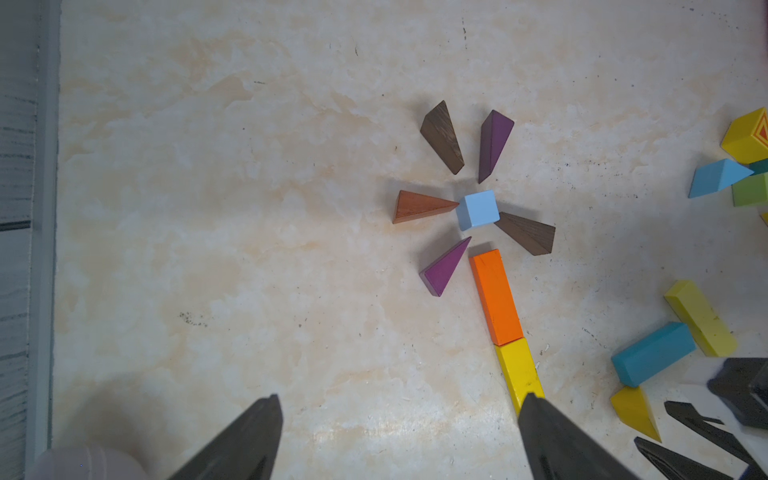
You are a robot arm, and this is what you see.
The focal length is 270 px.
Q: How far left or right, up or down, and forward or back must the fingertips move to reach the small light-blue wooden cube at pixel x=478, y=211?
a. right 8.2 cm, then up 0.6 cm, then forward 18.6 cm b. left 8.2 cm, then up 0.6 cm, then forward 18.6 cm
A: a
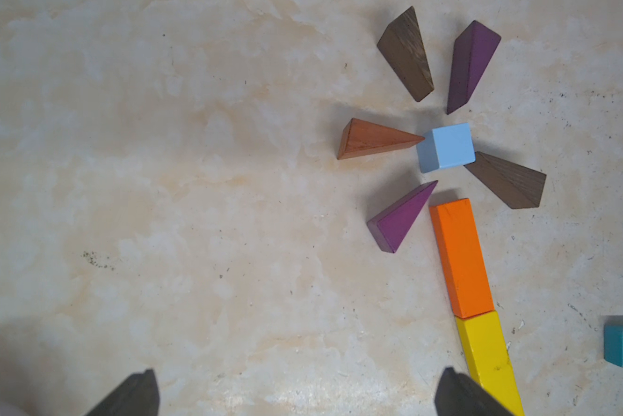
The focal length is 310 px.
Q: How far left or right, up or down, and forward or back must the fingertips move to reach the light-blue cube at pixel x=447, y=148?
a. left 12.2 cm, then up 1.6 cm, then forward 17.1 cm b. right 12.2 cm, then up 1.6 cm, then forward 17.1 cm
A: b
